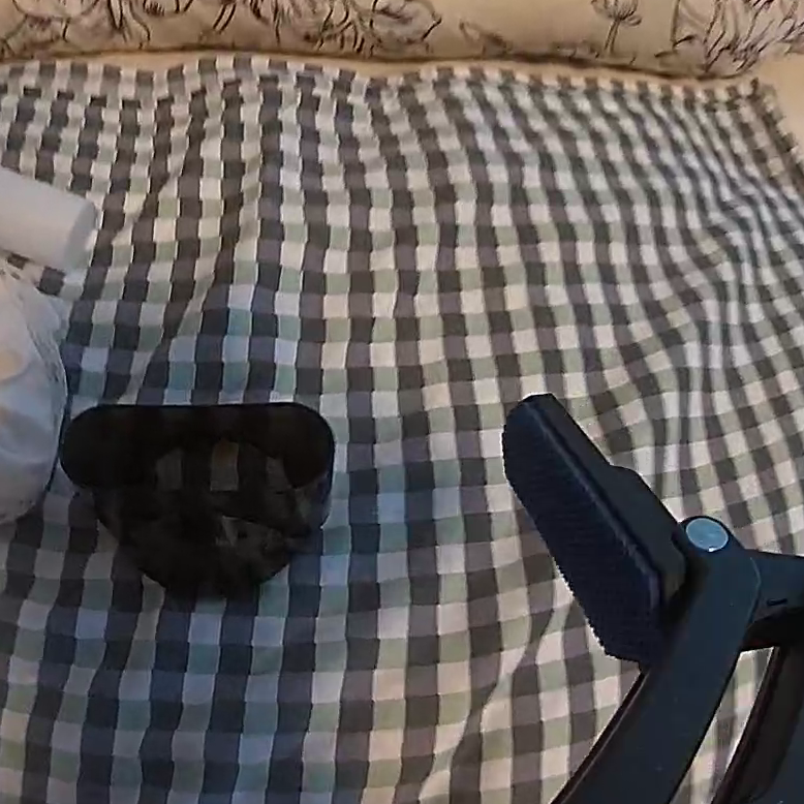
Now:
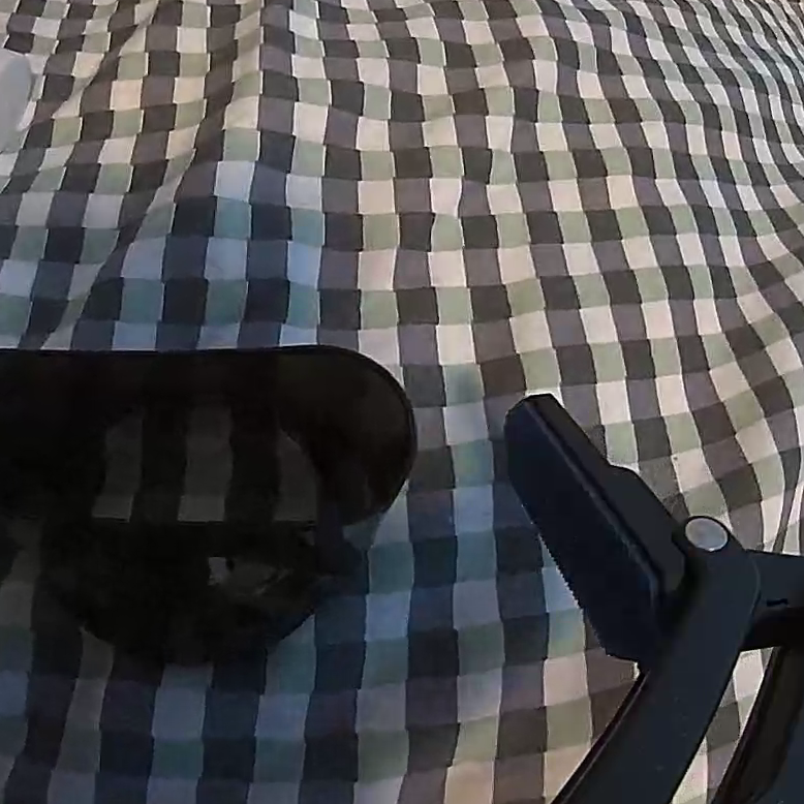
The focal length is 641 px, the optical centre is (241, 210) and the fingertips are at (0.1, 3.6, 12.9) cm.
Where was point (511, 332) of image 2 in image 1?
[423, 396]
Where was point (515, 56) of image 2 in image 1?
[443, 198]
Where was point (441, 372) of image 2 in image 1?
[374, 422]
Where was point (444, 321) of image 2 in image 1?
[378, 389]
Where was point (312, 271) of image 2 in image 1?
[291, 356]
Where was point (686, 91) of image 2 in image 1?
[583, 213]
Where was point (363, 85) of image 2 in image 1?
[330, 226]
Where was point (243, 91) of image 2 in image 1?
[247, 233]
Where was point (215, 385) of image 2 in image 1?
[229, 426]
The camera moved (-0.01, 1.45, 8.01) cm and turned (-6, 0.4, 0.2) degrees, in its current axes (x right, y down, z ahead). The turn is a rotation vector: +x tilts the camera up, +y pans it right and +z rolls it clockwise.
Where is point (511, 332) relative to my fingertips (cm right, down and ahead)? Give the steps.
Same point in image 1: (423, 396)
Lens distortion: significant, but it mostly cancels in the depth
Corrected for the turn = (423, 396) rotated by (6, -0.4, -0.2) degrees = (414, 324)
Disparity in x = 414 - 511 = -97 px
Pixels from centre = 414 - 241 = 173 px
Depth = (focal length × move right - pixels from centre × move ahead) / disparity = (641 × (-0.01) - 173 × 8.01) / (-97) = (-6.41 - 1385.73) / (-97) = -1392.14 / (-97) = 14.4 cm
Right of the camera ≈ 6.6 cm
Down from the camera ≈ 3.0 cm
Offset = (right, down, depth) - fingertips = (6.6, 3.0, 14.4) - (0.1, 3.6, 12.9) = (6.5, -0.6, 1.5) cm
Between the fingers? no
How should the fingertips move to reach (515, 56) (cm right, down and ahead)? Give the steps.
Same point in image 1: (443, 198)
Lens distortion: too large to triangulate
Depth ≈ 18.0 cm
Right of the camera ≈ 8.4 cm
Down from the camera ≈ -4.7 cm
Offset = (right, down, depth) - fingertips = (8.4, -4.7, 18.0) - (0.1, 3.6, 12.9) = (8.3, -8.3, 5.1) cm
Between the fingers? no
